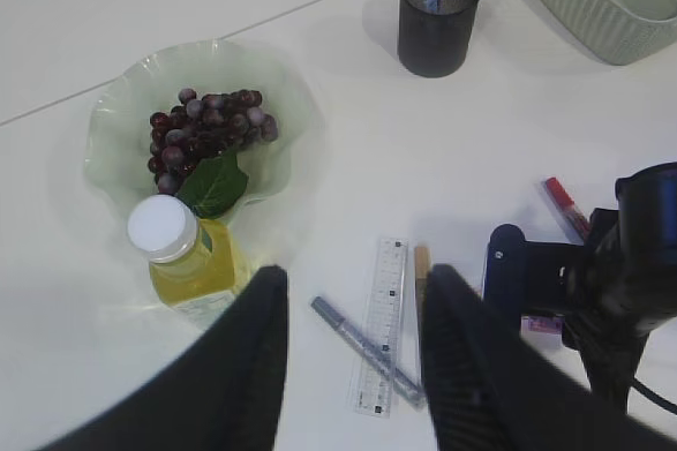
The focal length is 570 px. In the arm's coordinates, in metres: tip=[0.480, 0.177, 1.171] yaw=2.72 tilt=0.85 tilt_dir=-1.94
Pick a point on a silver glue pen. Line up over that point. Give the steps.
Silver glue pen: at (361, 340)
Going straight down, the gripper lands at: (372, 415)
Gap right in the picture ≈ -0.009 m
Gap up in the picture ≈ 0.059 m
Picture right, in the arm's axes = (cos(yaw), sin(yaw)) = (cos(2.72), sin(2.72)) = (-0.912, 0.409)
Picture up, in the arm's axes = (-sin(yaw), cos(yaw)) = (-0.409, -0.912)
Move = gap right × picture right + gap up × picture up = -0.009 × (-0.912, 0.409) + 0.059 × (-0.409, -0.912) = (-0.016, -0.057) m
Target = tip + move = (0.480, 0.177) + (-0.016, -0.057) = (0.464, 0.120) m
Distance to move = √((-0.016)² + (-0.057)²) = 0.059 m
Lined up before moving (within 0.02 m)? 0.059 ≥ 0.02, so no
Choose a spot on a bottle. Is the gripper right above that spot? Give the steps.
Bottle: at (183, 261)
Going straight down, the gripper lands at: (372, 415)
Gap right in the picture ≈ -0.122 m
Gap up in the picture ≈ 0.082 m
Picture right, in the arm's axes = (cos(yaw), sin(yaw)) = (cos(2.72), sin(2.72)) = (-0.912, 0.409)
Picture up, in the arm's axes = (-sin(yaw), cos(yaw)) = (-0.409, -0.912)
Move = gap right × picture right + gap up × picture up = -0.122 × (-0.912, 0.409) + 0.082 × (-0.409, -0.912) = (0.078, -0.125) m
Target = tip + move = (0.480, 0.177) + (0.078, -0.125) = (0.558, 0.052) m
Distance to move = √(0.078² + (-0.125)²) = 0.147 m
Lined up (within 0.02 m)? 0.147 ≥ 0.02, so no
